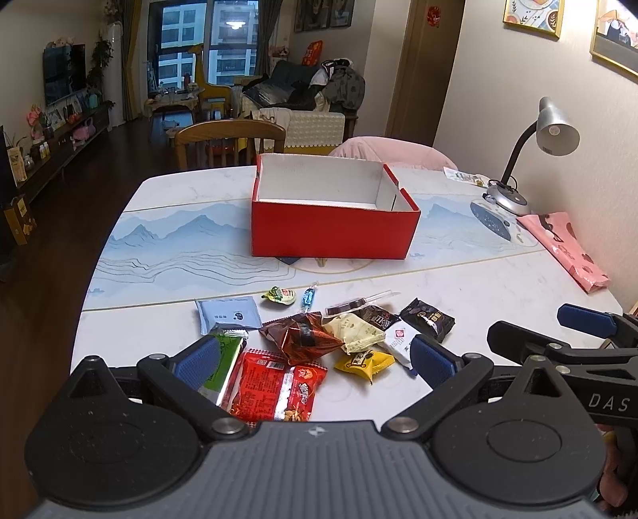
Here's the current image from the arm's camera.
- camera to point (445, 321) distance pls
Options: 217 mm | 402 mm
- 402 mm
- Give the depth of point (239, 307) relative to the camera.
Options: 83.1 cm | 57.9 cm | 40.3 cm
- 40.3 cm
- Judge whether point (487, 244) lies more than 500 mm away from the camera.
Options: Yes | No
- Yes
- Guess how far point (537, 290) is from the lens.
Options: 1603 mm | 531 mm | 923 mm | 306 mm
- 531 mm
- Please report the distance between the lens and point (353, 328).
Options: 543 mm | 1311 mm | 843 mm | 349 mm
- 349 mm
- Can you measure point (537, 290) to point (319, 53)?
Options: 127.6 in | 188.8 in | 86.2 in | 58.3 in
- 127.6 in
